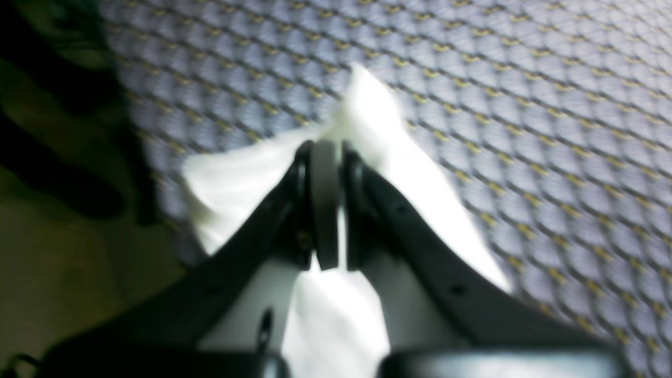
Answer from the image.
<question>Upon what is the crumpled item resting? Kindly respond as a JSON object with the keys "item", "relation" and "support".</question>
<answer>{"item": "crumpled white item", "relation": "on", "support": "grey patterned surface"}</answer>
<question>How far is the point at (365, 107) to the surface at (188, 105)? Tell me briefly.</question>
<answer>~13.8 cm</answer>
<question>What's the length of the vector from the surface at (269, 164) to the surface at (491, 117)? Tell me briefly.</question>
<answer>17.6 cm or so.</answer>
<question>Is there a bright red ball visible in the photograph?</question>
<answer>No, there is not.</answer>
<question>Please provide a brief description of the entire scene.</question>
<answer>A crumpled white item, apparently soft like cloth or paper, lies on a grey surface with a repeating raised pattern. Blurred black gripper parts extend into the view from the bottom edge. Dark, out-of-focus shapes appear beyond the surface on the left.</answer>
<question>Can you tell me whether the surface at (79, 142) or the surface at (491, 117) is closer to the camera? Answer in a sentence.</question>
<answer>The surface at (491, 117) is in front.</answer>
